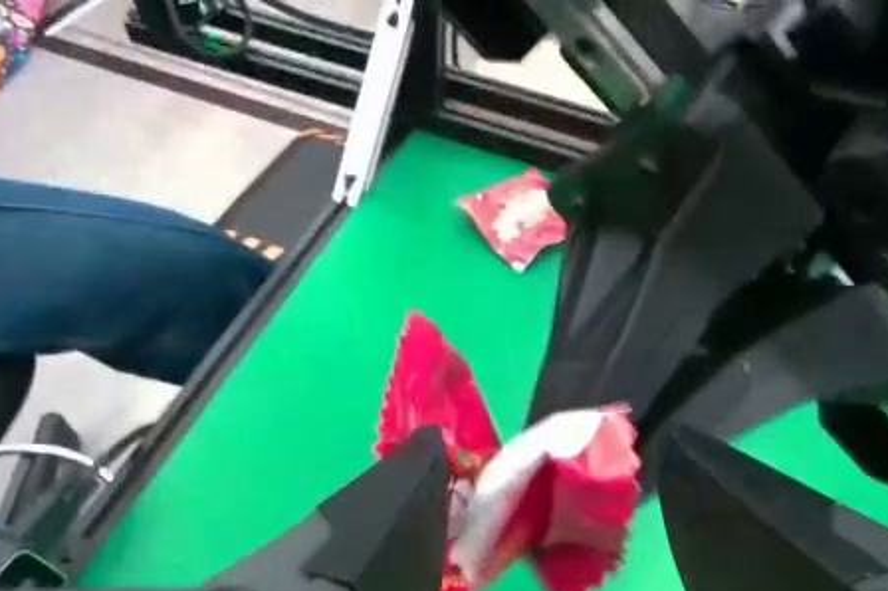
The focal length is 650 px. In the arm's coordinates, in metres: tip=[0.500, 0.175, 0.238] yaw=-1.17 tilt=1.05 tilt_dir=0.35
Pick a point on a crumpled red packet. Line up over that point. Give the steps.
Crumpled red packet: at (548, 494)
Going straight down, the gripper lands at: (550, 468)
Offset right in the image ≈ -0.001 m
Offset up in the image ≈ -0.006 m
Image right, in the arm's axes = (cos(yaw), sin(yaw)) = (cos(-1.17), sin(-1.17)) = (0.390, -0.921)
Image up, in the arm's axes = (-sin(yaw), cos(yaw)) = (0.921, 0.390)
Move = offset right * image right + offset up * image up = -0.001 * (0.390, -0.921) + (-0.006) * (0.921, 0.390) = (-0.006, -0.001) m
Goal = tip + move = (0.500, 0.175) + (-0.006, -0.001) = (0.494, 0.174) m
Length of the move = sqrt((-0.006)^2 + (-0.001)^2) = 0.006 m
Lined up before moving (within 0.02 m)? 0.006 < 0.02, so yes
